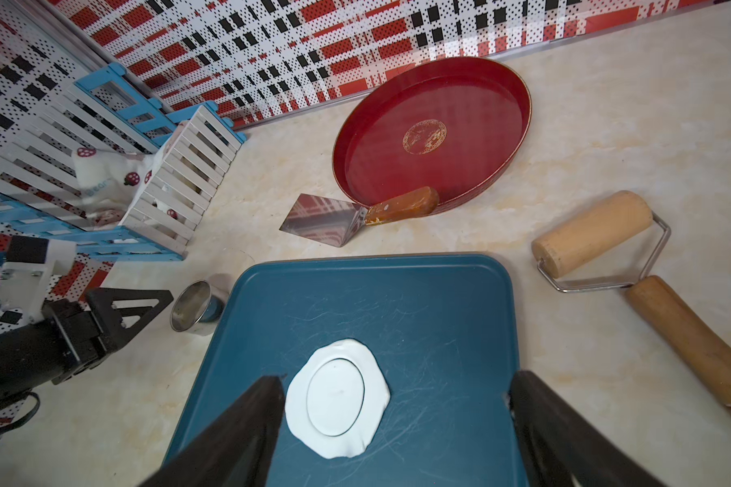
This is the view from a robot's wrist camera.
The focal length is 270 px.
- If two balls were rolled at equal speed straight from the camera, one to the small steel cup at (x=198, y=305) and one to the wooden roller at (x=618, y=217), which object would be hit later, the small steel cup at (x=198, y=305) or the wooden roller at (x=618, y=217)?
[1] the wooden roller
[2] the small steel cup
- [2] the small steel cup
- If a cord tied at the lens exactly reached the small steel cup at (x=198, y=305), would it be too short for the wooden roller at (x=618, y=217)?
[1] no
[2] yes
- [1] no
